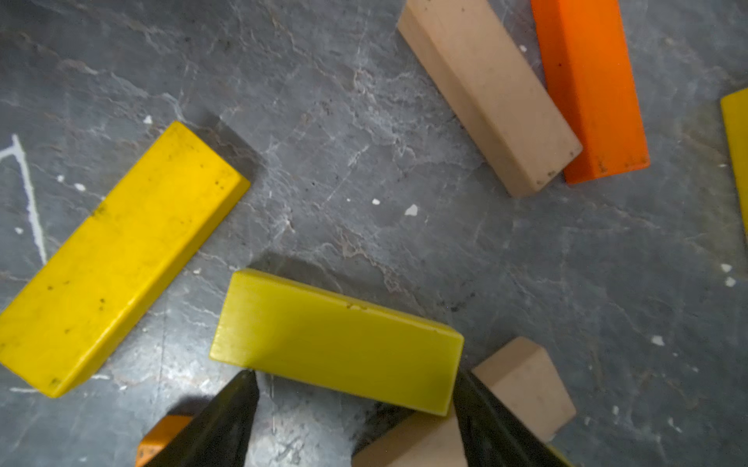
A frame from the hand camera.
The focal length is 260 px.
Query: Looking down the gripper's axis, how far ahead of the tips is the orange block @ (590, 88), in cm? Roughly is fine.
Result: 6cm
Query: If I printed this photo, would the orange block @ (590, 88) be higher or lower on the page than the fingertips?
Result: Higher
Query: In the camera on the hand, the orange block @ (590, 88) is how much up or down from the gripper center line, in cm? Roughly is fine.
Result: 9cm up
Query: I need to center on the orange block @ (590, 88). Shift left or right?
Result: Right
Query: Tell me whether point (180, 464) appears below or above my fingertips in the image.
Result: Below
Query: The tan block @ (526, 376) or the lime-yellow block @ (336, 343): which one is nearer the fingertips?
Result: The lime-yellow block
